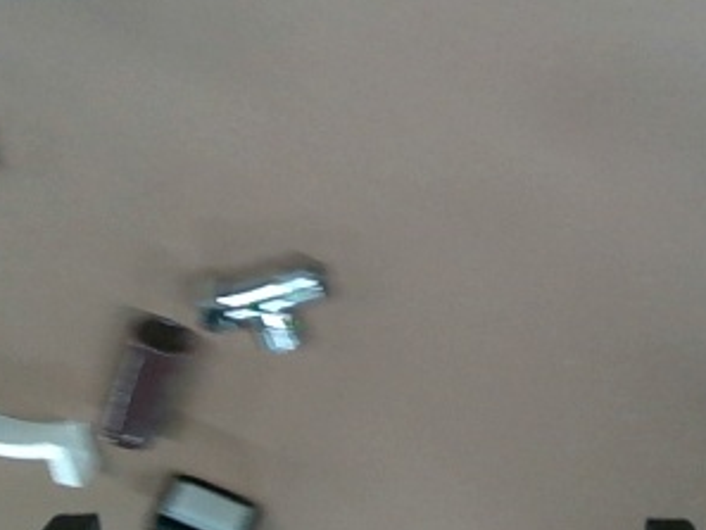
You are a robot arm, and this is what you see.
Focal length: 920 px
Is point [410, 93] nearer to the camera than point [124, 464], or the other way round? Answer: point [410, 93]
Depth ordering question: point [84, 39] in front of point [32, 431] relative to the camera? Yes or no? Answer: yes
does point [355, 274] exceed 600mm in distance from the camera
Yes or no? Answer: no
